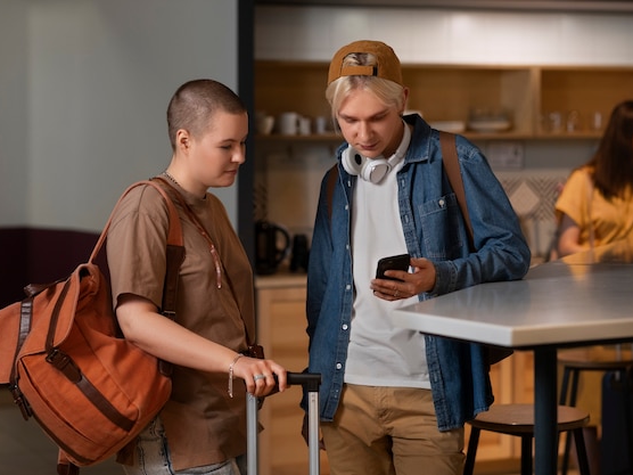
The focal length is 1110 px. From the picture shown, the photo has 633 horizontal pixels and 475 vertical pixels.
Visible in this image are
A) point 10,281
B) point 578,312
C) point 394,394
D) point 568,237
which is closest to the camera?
point 578,312

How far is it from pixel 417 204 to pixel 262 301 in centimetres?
283

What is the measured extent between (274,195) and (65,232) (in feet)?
5.09

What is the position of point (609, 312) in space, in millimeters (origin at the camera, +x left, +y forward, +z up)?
(-508, 1913, -130)

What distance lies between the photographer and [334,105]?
2344 millimetres

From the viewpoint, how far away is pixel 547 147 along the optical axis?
6.47m

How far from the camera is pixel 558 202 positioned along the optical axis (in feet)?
16.1

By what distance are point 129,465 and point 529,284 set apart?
92cm

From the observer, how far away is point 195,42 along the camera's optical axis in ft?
16.6

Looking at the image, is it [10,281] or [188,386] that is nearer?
[188,386]

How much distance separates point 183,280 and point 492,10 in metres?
4.43

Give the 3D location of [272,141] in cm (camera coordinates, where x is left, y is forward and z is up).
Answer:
(24, 601, 52)

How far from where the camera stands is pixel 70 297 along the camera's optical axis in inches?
78.2

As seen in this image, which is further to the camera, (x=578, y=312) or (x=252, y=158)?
(x=252, y=158)

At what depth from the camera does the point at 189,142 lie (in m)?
2.18

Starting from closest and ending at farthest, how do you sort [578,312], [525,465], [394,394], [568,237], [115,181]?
1. [578,312]
2. [394,394]
3. [525,465]
4. [568,237]
5. [115,181]

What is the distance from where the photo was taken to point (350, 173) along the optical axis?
2.45m

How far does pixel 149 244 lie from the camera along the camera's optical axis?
80.9 inches

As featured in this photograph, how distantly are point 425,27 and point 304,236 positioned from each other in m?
1.39

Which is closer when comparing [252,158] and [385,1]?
[252,158]

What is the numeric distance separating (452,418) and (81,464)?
0.77 meters

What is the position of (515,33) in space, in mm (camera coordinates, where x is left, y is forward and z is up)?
(-1116, 6209, 1145)

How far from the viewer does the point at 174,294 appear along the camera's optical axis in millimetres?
2101
